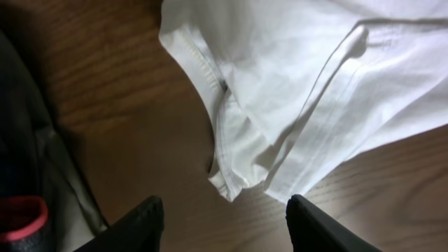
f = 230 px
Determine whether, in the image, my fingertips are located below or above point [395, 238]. Above.
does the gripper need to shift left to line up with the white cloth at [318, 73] Nope.
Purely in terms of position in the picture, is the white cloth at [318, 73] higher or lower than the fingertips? Higher.
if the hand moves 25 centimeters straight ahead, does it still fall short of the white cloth Nope.
